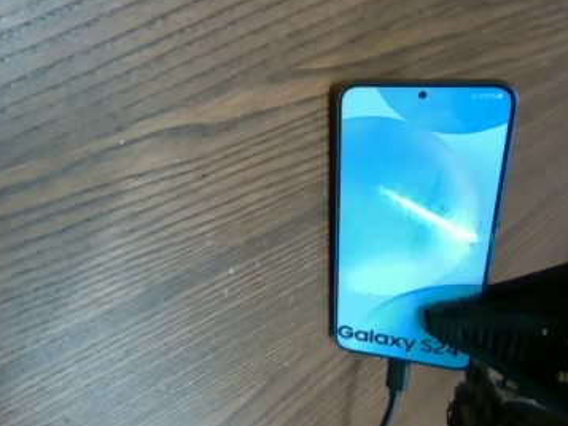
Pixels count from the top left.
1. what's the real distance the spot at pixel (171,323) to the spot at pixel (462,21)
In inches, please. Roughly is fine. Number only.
9
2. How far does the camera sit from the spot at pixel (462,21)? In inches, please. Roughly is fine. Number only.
12
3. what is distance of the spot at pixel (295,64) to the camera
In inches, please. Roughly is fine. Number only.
9
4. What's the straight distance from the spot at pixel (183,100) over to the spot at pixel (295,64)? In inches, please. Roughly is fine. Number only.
2
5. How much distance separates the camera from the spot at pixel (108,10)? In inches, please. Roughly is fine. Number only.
7
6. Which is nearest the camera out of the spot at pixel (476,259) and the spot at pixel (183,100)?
spot at pixel (183,100)
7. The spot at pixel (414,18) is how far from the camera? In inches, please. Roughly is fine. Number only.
11
